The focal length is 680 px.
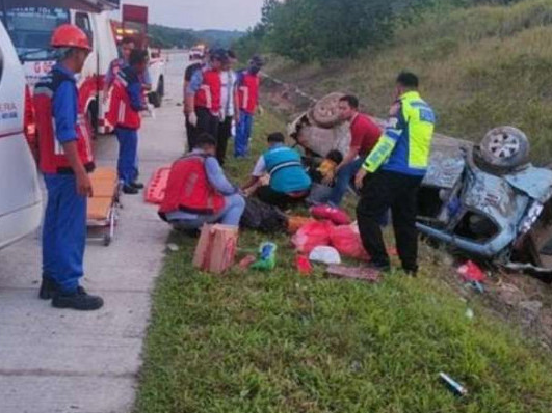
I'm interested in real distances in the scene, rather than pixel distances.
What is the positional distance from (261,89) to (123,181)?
20.6 meters

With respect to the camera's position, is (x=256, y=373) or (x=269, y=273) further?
(x=269, y=273)

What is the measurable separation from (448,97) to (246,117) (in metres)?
7.08

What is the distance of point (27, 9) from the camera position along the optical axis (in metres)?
8.93

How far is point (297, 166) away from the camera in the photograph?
7551mm

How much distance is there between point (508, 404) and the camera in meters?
3.97

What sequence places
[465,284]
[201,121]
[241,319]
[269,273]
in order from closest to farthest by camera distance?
[241,319] → [269,273] → [465,284] → [201,121]

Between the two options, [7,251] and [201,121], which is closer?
[7,251]

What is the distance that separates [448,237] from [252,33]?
5184 centimetres

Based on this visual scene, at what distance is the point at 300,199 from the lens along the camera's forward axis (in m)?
7.72

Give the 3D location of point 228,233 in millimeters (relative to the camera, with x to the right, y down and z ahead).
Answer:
(-383, 220, 5408)

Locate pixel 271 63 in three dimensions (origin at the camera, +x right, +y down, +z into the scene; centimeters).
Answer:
(-25, -834, 3954)

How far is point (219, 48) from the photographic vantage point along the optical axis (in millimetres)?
9253

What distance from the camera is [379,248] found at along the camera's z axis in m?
5.89

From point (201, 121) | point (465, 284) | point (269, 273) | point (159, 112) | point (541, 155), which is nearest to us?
point (269, 273)

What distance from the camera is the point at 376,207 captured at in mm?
5750

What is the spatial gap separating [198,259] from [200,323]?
3.40 feet

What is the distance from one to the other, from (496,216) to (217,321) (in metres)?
4.38

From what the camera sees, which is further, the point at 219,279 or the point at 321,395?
the point at 219,279

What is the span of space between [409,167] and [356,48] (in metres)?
22.0

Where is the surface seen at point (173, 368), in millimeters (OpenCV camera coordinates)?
(-589, 932, 3862)

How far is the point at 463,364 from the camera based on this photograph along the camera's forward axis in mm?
4252

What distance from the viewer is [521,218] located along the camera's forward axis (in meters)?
7.84
